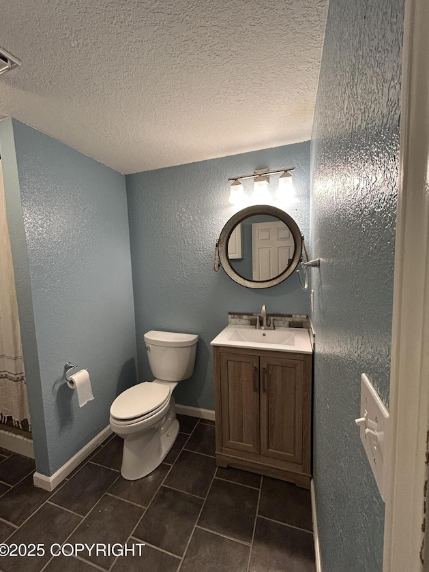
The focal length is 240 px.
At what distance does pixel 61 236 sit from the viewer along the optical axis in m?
1.59

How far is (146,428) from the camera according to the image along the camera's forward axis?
5.13ft

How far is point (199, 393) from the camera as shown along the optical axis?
2.17 metres

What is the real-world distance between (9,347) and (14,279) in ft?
1.59

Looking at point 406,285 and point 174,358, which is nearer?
point 406,285

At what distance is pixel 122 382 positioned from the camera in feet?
7.01

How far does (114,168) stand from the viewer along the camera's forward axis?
2.06m

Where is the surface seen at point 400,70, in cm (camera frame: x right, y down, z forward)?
(22, -26, 29)

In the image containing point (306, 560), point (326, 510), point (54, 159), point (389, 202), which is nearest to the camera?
point (389, 202)

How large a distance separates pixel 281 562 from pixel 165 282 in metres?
1.87

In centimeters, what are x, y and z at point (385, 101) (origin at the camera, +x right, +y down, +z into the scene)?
(24, -26, 34)

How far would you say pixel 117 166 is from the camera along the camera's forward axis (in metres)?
2.02

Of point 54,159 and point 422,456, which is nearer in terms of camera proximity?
point 422,456

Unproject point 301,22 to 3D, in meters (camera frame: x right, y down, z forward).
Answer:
(0.32, -0.98, 0.88)

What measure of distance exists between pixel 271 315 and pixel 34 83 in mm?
1947

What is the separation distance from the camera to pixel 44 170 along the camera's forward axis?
4.87ft

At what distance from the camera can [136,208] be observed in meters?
2.21

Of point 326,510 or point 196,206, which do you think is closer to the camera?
point 326,510

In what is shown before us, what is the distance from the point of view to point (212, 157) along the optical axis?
193 centimetres

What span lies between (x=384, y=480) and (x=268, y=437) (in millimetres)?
1413

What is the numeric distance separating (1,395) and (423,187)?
2.40 meters

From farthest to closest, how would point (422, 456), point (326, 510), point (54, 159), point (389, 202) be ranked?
point (54, 159) > point (326, 510) > point (389, 202) > point (422, 456)

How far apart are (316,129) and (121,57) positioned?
3.24 ft
